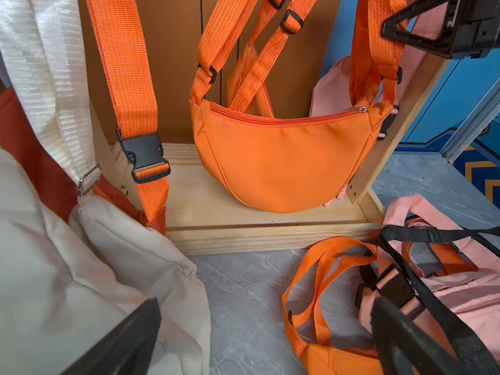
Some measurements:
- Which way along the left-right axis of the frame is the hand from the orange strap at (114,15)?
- right
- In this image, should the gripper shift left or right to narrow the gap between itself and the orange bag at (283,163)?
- right
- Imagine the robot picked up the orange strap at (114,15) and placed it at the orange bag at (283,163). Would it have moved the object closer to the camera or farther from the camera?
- farther
